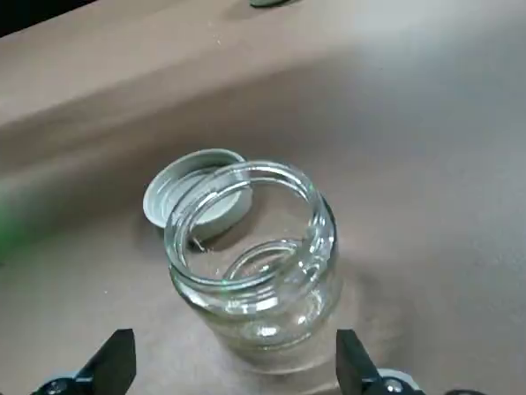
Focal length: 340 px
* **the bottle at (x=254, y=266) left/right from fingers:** right by 7mm
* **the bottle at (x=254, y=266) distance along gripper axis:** 66mm
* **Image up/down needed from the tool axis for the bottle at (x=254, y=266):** up
